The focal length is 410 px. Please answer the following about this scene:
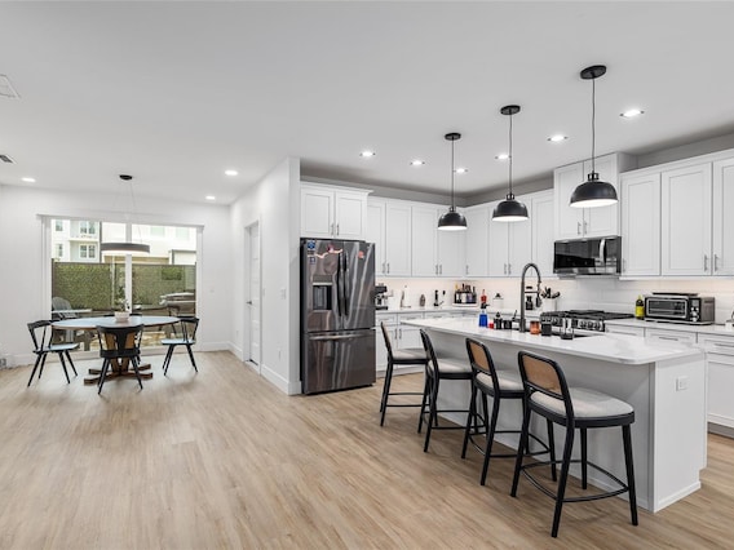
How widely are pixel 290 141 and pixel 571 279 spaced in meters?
4.18

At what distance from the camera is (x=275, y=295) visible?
5.35 metres

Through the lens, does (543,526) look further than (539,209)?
No

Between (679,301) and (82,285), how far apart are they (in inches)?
337

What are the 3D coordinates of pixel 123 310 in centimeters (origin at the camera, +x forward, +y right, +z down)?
(708, -431, 63)

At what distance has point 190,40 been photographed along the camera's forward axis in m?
2.51

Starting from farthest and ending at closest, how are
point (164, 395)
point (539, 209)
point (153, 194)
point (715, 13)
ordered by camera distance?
point (153, 194)
point (539, 209)
point (164, 395)
point (715, 13)

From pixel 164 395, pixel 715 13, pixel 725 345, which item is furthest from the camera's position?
pixel 164 395

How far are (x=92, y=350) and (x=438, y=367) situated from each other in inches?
257

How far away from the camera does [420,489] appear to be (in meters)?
2.73

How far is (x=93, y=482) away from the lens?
2.79 metres

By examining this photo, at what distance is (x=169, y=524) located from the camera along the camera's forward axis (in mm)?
2322

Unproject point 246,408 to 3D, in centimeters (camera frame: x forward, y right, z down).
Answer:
(442, -133, 147)

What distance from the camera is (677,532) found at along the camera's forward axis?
7.52 feet

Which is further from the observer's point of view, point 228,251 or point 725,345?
point 228,251

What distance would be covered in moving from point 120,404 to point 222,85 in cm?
364

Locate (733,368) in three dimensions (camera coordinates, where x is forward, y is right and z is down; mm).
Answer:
(3612, 3201, 819)

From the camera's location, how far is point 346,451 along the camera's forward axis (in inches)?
132

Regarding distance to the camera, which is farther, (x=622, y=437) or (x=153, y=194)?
(x=153, y=194)

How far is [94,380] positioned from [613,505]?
595cm

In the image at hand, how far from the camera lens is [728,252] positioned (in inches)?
155

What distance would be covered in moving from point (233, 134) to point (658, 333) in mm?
4796

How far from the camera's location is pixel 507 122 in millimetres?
3867
